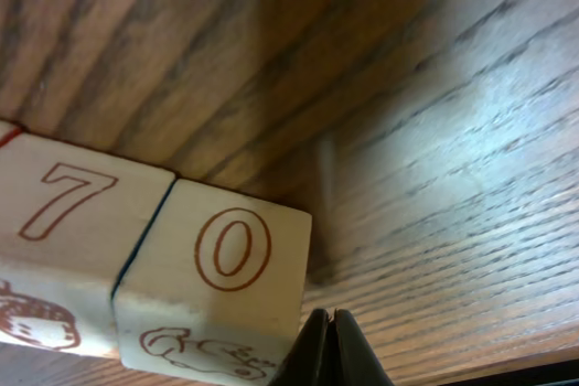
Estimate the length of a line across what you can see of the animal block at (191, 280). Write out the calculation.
True span ≈ 3.2 cm
Edges: (129, 268), (300, 301)
Span in pixels = √((300 − 129)² + (301 − 268)²) = 174 px
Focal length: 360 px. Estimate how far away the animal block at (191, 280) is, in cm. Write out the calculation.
Depth = focal length × true span / span in pixels = 360 × 3.2 / 174 = 6.6 cm
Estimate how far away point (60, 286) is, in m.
0.06
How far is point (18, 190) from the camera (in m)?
0.07
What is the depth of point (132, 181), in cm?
7.4
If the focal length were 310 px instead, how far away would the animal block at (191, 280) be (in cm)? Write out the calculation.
Depth = focal length × true span / span in pixels = 310 × 3.2 / 174 = 5.7 cm
